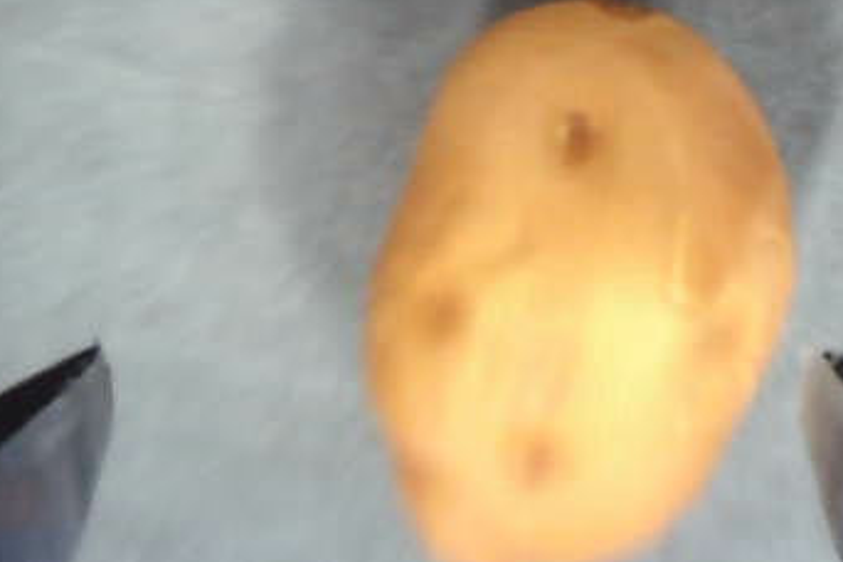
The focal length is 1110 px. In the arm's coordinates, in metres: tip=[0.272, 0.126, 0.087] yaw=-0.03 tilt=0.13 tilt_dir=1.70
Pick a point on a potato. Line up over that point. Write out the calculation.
Potato: pixel (582, 279)
Spot straight below the gripper: (478, 292)
Offset right in the picture ≈ 0.015 m
Offset up in the picture ≈ 0.003 m
Picture right, in the arm's axes = (cos(yaw), sin(yaw)) = (cos(-0.03), sin(-0.03)) = (1.000, -0.030)
Picture up, in the arm's axes = (-sin(yaw), cos(yaw)) = (0.030, 1.000)
Move = offset right × picture right + offset up × picture up = 0.015 × (1.000, -0.030) + 0.003 × (0.030, 1.000) = (0.015, 0.003) m
Target = tip + move = (0.272, 0.126) + (0.015, 0.003) = (0.287, 0.129) m
Length of the move = √(0.015² + 0.003²) = 0.015 m
Lined up to begin with (within 0.02 m)? 0.015 < 0.02, so yes
